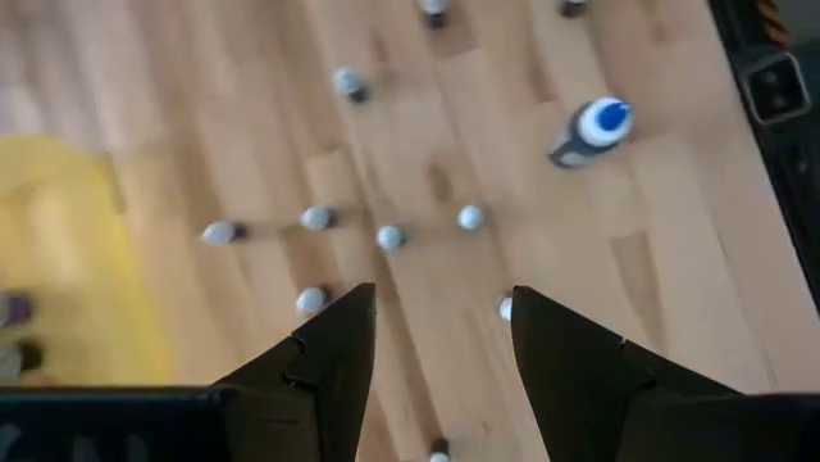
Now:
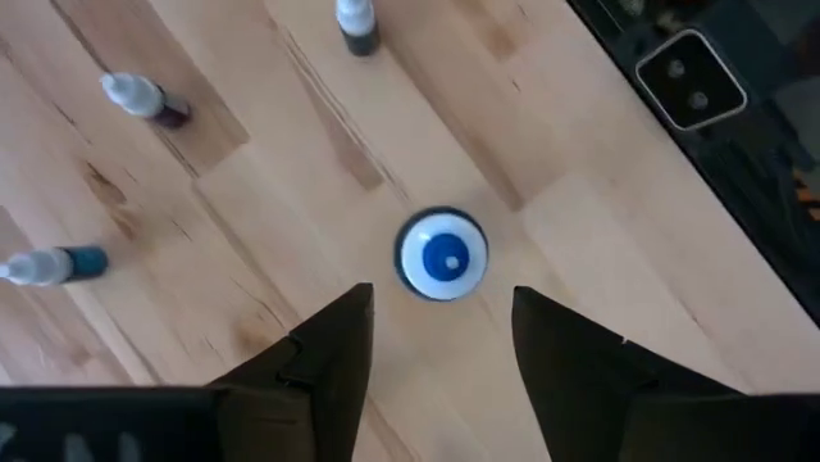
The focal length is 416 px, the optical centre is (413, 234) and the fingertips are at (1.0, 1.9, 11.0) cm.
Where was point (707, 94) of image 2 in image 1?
[786, 98]
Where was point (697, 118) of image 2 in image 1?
[774, 114]
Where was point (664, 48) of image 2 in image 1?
[769, 63]
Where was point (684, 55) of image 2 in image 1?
[780, 69]
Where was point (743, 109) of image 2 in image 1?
[806, 113]
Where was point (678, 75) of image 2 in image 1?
[770, 81]
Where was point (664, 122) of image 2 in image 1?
[749, 113]
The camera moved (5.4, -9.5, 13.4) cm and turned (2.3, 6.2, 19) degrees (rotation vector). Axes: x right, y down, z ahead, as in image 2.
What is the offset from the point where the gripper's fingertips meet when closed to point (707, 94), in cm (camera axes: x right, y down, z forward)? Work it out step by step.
Same point in image 1: (786, 98)
Lens distortion: small
Corrected for the turn = (786, 98) rotated by (-2.3, -6.2, -19) degrees = (653, 30)
Parallax in y = 30 - 94 = -64 px
Pixels from centre = 30 - 234 = -204 px
Depth = (focal length · move down - pixels from centre · move ahead) / parallax = (416 · (-9.5) - (-204) · 13.4) / (-64) = (-3952 - (-2733.6)) / (-64) = -1218.4 / (-64) = 19.0 cm
Right of the camera ≈ 13.6 cm
Down from the camera ≈ -6.5 cm
From the fingertips = (right, down, depth) - fingertips = (13.6, -6.5, 19.0) - (1.0, 1.9, 11.0) = (12.6, -8.4, 8.0) cm
Is that point where the fingertips would close? no
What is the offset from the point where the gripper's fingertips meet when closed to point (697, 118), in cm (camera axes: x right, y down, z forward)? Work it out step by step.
Same point in image 1: (774, 114)
Lens distortion: small
Corrected for the turn = (774, 114) rotated by (-2.3, -6.2, -19) degrees = (649, 46)
Parallax in y = 46 - 118 = -72 px
Pixels from centre = 46 - 234 = -188 px
Depth = (focal length · move down - pixels from centre · move ahead) / parallax = (416 · (-9.5) - (-188) · 13.4) / (-72) = (-3952 - (-2519.2)) / (-72) = -1432.8 / (-72) = 19.9 cm
Right of the camera ≈ 13.8 cm
Down from the camera ≈ -5.6 cm
From the fingertips = (right, down, depth) - fingertips = (13.8, -5.6, 19.9) - (1.0, 1.9, 11.0) = (12.8, -7.5, 8.9) cm
Is that point where the fingertips would close? no
